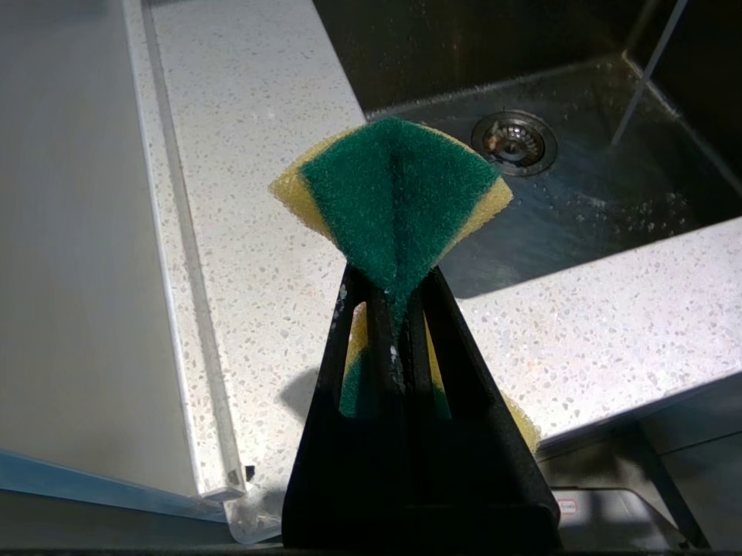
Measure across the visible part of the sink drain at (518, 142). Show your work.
Real size ≈ 11.4 cm
Edge pixels: (486, 116), (547, 166)
Size in pixels = √((547 − 486)² + (166 − 116)²) = 79 px
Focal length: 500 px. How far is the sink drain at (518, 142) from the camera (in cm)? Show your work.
Distance from the camera = focal length × real size ÷ size in pixels = 500 × 11.4 ÷ 79 = 72.2 cm
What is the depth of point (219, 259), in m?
0.360
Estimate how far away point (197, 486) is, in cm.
25.9
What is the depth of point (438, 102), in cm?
72.4
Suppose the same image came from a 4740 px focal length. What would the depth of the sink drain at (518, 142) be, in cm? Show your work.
Distance from the camera = focal length × real size ÷ size in pixels = 4740 × 11.4 ÷ 79 = 684.0 cm
